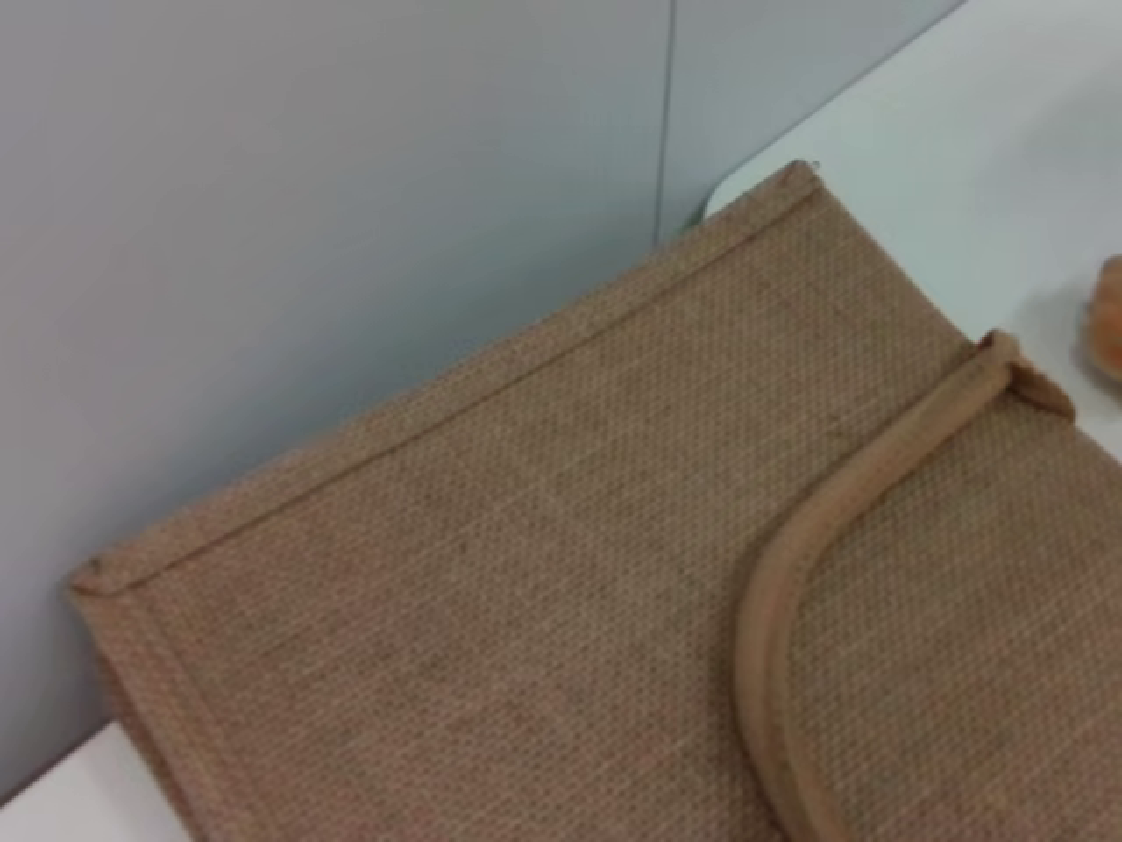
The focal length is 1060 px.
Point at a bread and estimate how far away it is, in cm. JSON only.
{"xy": [1112, 316], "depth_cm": 34.1}
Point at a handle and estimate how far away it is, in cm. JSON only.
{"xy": [779, 613], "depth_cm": 26.2}
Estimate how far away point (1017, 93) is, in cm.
46.0
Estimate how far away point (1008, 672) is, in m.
0.267
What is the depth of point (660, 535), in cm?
28.2
